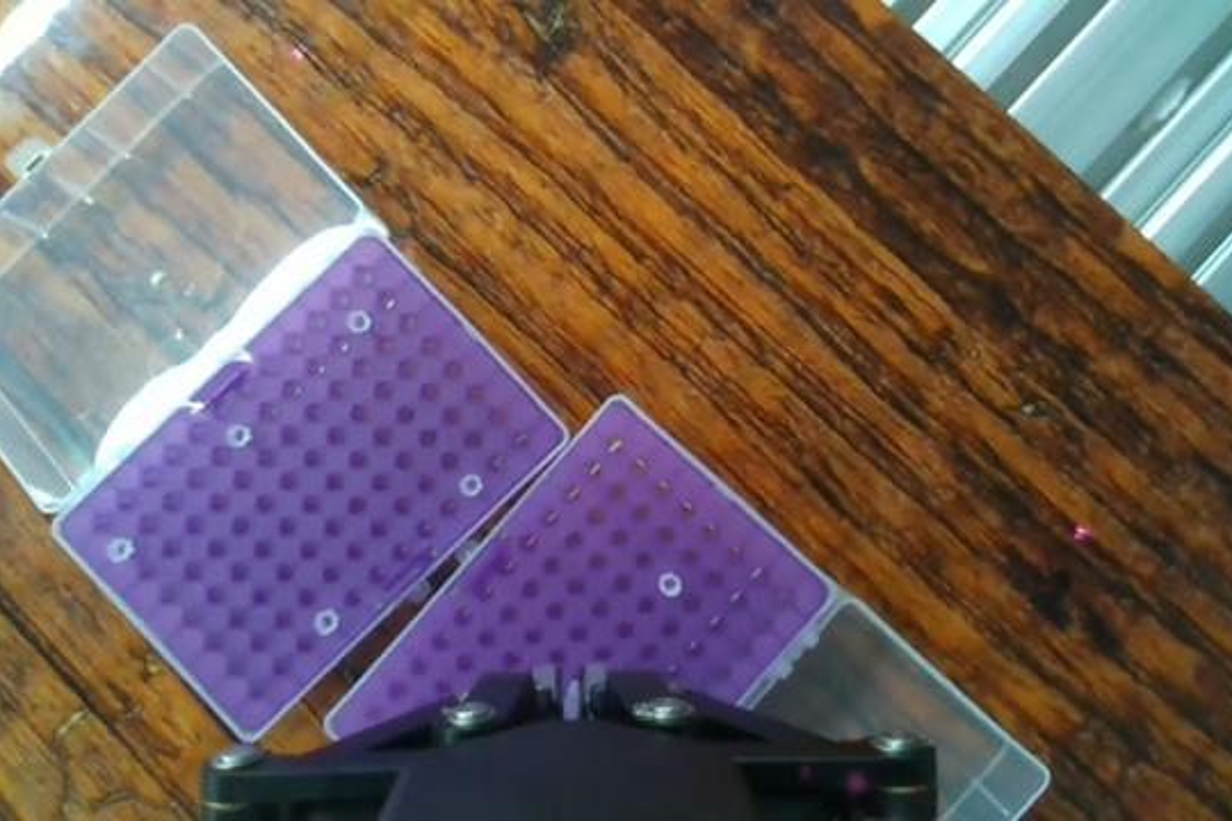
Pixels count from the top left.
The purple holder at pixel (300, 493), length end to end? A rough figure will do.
Best guess, 122 millimeters.
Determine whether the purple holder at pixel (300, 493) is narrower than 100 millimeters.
yes
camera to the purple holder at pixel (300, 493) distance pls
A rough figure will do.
The camera is 284 millimeters from the purple holder at pixel (300, 493).
